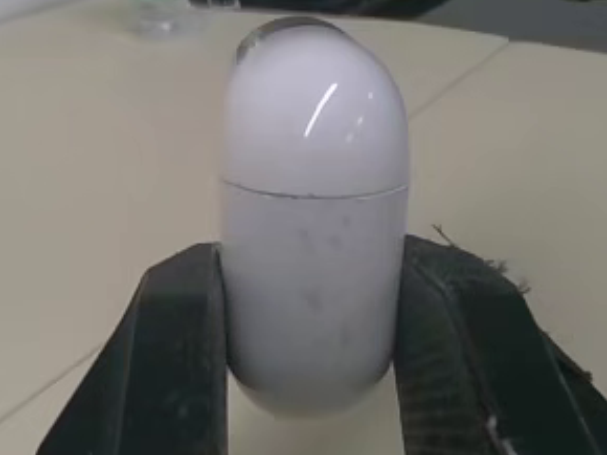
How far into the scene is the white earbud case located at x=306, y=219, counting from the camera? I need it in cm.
8.1 centimeters

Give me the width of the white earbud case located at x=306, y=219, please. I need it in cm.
1.9 centimeters

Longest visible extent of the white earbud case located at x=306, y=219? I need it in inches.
1.7 inches

